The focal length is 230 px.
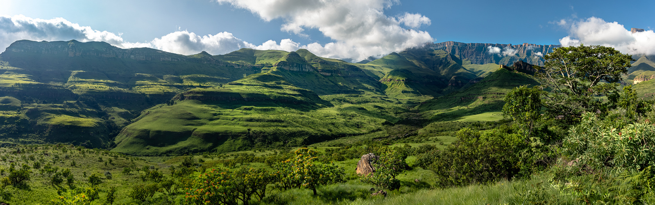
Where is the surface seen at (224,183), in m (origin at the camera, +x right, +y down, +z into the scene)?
(-7.23, 5.69, 16.12)

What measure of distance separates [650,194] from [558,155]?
39.7 feet

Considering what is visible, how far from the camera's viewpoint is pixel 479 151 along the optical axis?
18.9 m

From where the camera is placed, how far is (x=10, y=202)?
30094 mm

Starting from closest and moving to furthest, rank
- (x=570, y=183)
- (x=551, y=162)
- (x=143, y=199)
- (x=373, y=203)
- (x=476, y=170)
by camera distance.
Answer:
1. (x=570, y=183)
2. (x=373, y=203)
3. (x=551, y=162)
4. (x=476, y=170)
5. (x=143, y=199)

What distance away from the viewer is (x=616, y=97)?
19.8 m

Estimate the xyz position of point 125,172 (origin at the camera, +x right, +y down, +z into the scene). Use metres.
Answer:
(-51.08, 17.77, 57.97)

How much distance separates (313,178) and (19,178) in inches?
2072

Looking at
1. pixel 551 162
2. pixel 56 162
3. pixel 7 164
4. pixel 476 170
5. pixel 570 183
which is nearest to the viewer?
pixel 570 183

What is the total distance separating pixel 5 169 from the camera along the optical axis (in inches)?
1832

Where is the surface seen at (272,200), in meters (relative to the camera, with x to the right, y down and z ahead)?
(-4.39, 7.76, 18.20)

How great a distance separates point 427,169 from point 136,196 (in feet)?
139

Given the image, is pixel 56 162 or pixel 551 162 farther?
pixel 56 162

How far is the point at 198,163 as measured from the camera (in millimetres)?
75000

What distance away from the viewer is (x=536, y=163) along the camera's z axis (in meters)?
16.5

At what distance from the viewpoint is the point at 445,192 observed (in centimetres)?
920

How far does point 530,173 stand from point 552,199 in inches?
563

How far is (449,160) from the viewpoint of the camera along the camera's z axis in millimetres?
21312

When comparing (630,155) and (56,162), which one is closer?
(630,155)

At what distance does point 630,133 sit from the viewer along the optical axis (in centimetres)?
604

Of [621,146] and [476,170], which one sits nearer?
[621,146]

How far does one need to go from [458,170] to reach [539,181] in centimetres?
1369

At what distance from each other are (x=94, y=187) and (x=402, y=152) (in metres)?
50.7
